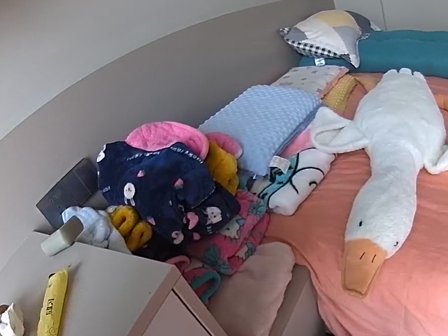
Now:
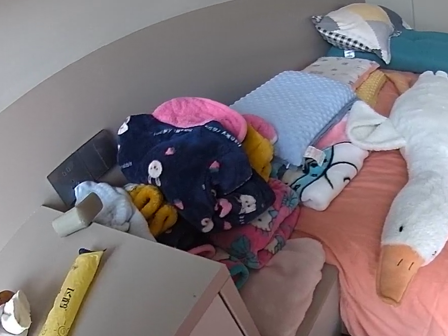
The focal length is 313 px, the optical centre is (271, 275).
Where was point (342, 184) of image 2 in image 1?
[308, 188]
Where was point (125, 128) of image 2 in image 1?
[102, 156]
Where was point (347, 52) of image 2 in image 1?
[317, 60]
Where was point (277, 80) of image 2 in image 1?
[245, 95]
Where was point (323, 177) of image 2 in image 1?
[288, 183]
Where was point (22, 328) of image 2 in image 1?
[16, 335]
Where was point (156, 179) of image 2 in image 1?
[131, 200]
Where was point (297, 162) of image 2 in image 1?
[263, 172]
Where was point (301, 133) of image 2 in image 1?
[266, 145]
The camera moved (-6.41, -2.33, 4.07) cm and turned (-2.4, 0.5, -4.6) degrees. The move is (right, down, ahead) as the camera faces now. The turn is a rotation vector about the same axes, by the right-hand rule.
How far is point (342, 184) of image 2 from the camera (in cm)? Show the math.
In image 1: (308, 188)
Lens distortion: too large to triangulate
Depth by eye ~ 70.4 cm
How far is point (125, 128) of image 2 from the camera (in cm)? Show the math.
In image 1: (102, 156)
Lens distortion: too large to triangulate
Depth by eye ~ 54.1 cm
